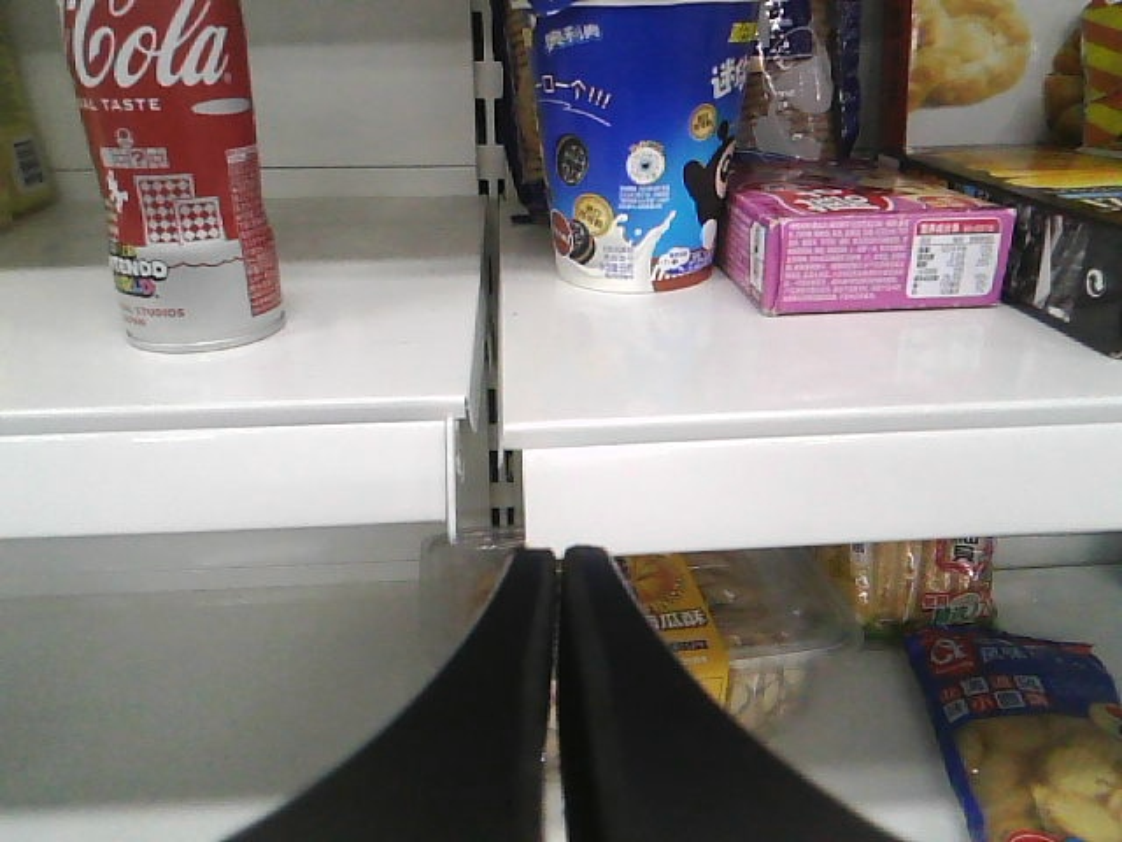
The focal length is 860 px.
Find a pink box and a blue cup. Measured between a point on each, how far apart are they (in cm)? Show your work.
Pink box: at (870, 237), depth ≈ 29.9 cm
Blue cup: at (640, 139), depth ≈ 31.6 cm
Offset in the image plane ≈ 8.7 cm
Depth offset = 31.6 - 29.9 = 1.7 cm
Total distance = √(offset in the image plane² + depth offset²) = √(8.7² + 1.7²) = 8.9 cm
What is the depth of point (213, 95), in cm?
26.6
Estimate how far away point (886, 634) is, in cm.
59.4
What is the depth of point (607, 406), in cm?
24.1
